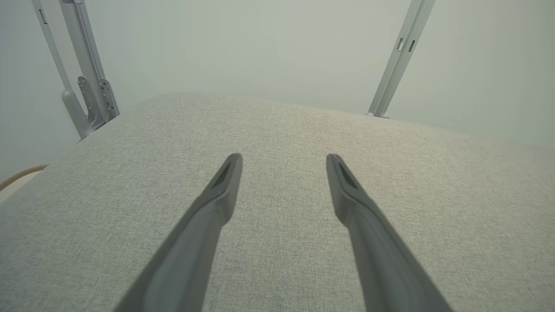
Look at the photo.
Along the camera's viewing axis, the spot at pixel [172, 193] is 21.9 cm out.
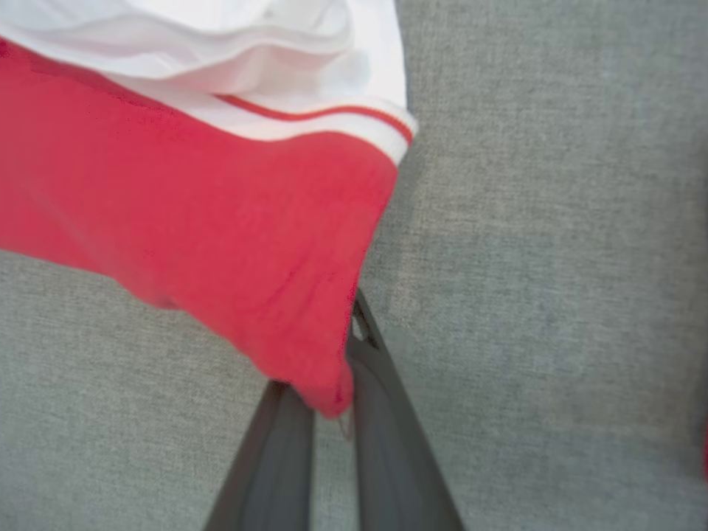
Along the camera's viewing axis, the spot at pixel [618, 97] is 10.7 cm out.
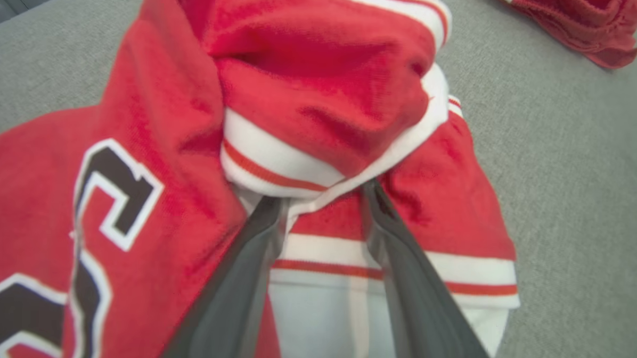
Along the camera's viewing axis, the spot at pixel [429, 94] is 8.7 cm out.
